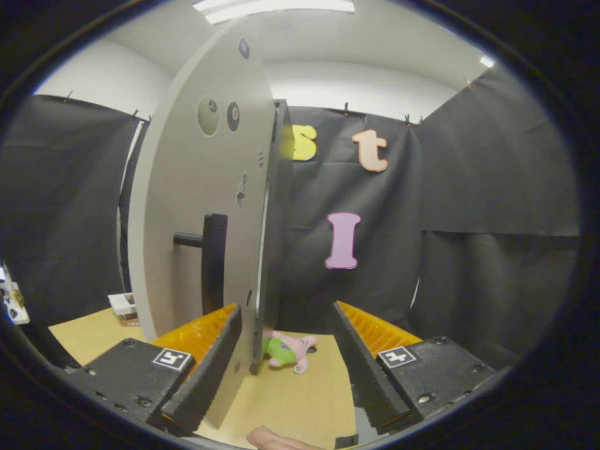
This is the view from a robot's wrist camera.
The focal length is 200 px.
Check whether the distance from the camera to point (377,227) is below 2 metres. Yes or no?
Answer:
yes
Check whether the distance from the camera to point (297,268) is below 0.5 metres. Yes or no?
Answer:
no
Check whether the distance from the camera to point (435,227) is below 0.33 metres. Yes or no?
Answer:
no
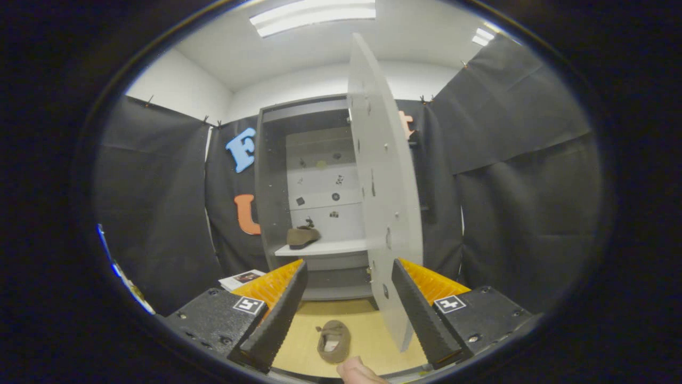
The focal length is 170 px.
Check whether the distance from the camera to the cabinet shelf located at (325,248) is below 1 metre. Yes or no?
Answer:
yes
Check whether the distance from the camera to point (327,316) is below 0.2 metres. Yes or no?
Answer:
no
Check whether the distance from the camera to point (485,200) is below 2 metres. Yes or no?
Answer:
yes
